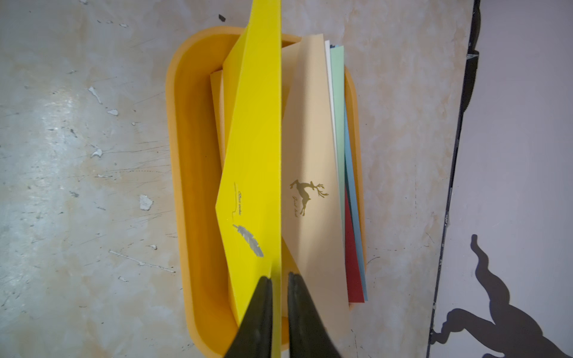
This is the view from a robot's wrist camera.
Aligning the claw with the orange storage box at x=200, y=56 in the end effector's frame takes 6.5 cm left and 9.3 cm up.
In the gripper's forward direction, the gap from the tips to the yellow envelope at x=247, y=206 measures 3.6 cm.
For alignment with the yellow envelope at x=247, y=206, the direction of travel is left.
